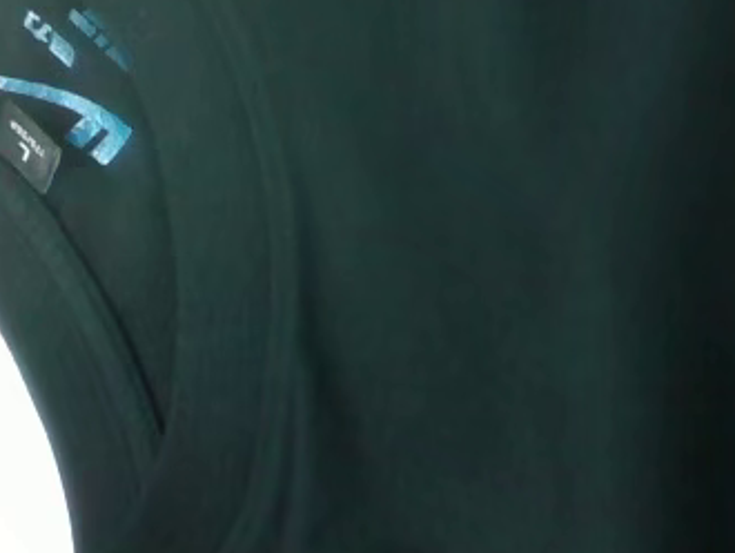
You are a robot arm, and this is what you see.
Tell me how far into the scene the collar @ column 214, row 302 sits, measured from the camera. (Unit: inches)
Around 10.4in.
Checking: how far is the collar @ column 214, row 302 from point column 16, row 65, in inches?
Somewhere around 2.9in.
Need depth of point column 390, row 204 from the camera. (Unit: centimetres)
Roughly 24.4cm.
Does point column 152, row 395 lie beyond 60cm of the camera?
No.
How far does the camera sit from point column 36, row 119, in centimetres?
Close to 29.0cm.
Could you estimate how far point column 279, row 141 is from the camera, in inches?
The camera is 10.0in from point column 279, row 141.
